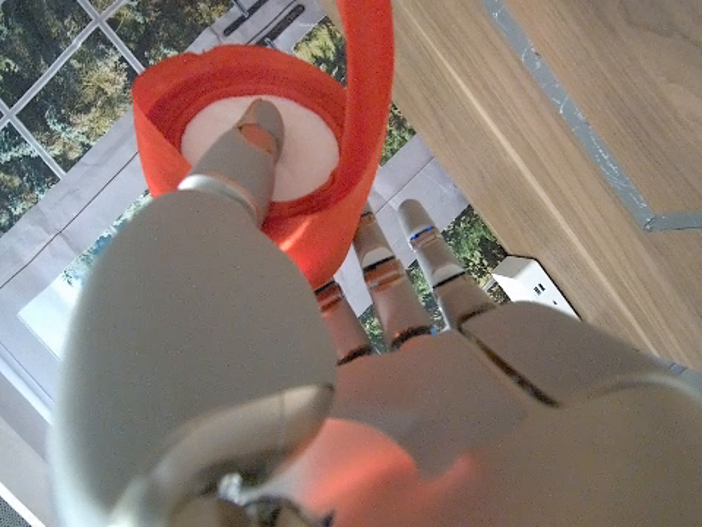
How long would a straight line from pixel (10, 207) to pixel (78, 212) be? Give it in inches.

Around 4.1 inches.

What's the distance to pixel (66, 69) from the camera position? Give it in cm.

Around 47.1 centimeters.

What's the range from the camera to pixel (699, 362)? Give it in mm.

Around 421 millimeters.

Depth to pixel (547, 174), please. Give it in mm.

Around 400 millimeters.

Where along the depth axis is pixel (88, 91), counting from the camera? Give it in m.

Around 0.478 meters.

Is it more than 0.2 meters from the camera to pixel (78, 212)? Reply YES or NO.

YES.

